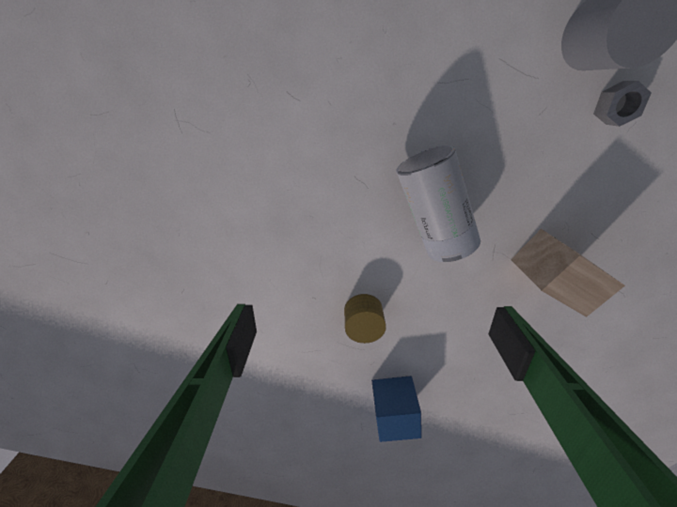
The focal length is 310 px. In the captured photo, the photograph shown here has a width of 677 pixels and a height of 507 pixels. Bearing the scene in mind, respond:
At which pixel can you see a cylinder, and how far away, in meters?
(364, 318), 0.221 meters

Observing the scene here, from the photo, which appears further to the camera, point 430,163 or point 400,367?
point 400,367

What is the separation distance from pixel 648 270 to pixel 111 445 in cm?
51.8

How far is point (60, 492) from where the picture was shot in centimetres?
38.9

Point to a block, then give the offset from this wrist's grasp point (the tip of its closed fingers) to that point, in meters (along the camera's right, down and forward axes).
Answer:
(565,273), offset (0.123, -0.010, 0.081)

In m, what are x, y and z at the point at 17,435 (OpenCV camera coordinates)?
(-0.332, 0.188, 0.320)

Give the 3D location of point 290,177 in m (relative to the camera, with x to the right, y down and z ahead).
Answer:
(-0.030, -0.047, 0.193)

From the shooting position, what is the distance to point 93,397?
0.292 meters

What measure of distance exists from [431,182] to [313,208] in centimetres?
7.7

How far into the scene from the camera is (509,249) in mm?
219

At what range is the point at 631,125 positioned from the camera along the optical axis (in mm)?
180

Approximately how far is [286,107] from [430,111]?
0.082 meters

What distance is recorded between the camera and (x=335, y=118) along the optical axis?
0.582ft

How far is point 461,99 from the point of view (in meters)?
0.173

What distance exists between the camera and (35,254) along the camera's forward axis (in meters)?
0.219

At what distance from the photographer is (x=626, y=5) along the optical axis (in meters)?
0.129

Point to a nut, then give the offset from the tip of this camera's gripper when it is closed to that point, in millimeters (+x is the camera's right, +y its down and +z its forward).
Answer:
[630,105], offset (150, -104, 69)

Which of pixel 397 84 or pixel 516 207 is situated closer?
pixel 397 84

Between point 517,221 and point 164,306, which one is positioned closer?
point 517,221

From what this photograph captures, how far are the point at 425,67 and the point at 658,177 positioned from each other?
16.6 centimetres
